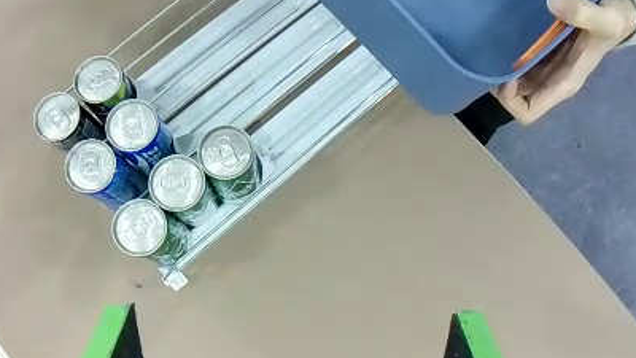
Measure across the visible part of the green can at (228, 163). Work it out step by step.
True size ≈ 4.7 cm
Edge pixels: (207, 174), (254, 151)
Size in pixels = √((254 − 207)² + (174 − 151)²) = 52 px
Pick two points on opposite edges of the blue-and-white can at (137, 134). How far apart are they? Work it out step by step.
True size ≈ 4.9 cm
Edge pixels: (116, 151), (158, 118)
Size in pixels = √((158 − 116)² + (151 − 118)²) = 53 px
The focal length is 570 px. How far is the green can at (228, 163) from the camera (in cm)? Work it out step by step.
Depth = focal length × true size / size in pixels = 570 × 4.7 / 52 = 51.5 cm
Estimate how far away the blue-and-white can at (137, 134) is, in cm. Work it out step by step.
Depth = focal length × true size / size in pixels = 570 × 4.9 / 53 = 52.7 cm
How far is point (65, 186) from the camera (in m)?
0.656
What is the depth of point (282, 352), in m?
0.610
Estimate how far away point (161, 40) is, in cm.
69.8
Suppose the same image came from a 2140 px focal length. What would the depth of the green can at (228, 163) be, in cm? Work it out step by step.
Depth = focal length × true size / size in pixels = 2140 × 4.7 / 52 = 193.4 cm
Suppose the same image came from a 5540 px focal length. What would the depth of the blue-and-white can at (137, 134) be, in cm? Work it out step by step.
Depth = focal length × true size / size in pixels = 5540 × 4.9 / 53 = 512.2 cm
